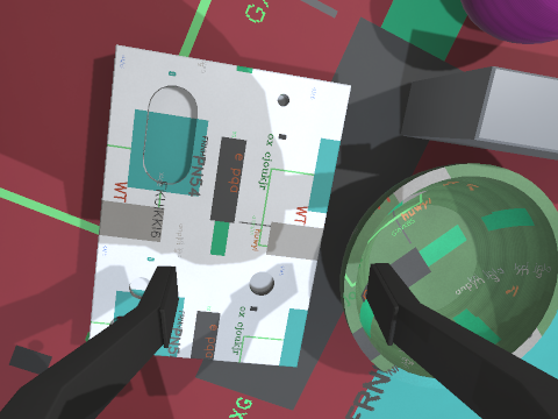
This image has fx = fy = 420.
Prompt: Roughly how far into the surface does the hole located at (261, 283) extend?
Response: roughly 4 mm

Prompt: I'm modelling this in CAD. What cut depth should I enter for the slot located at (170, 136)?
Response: roughly 4 mm

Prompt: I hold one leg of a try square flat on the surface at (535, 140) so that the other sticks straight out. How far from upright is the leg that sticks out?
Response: roughly 1 deg

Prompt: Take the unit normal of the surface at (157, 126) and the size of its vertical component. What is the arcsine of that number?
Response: roughly 90 deg

